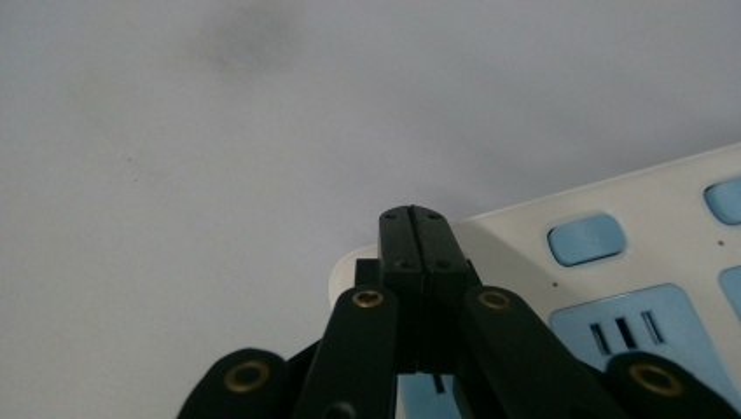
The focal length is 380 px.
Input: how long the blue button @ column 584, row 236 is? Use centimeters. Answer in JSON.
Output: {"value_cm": 2}
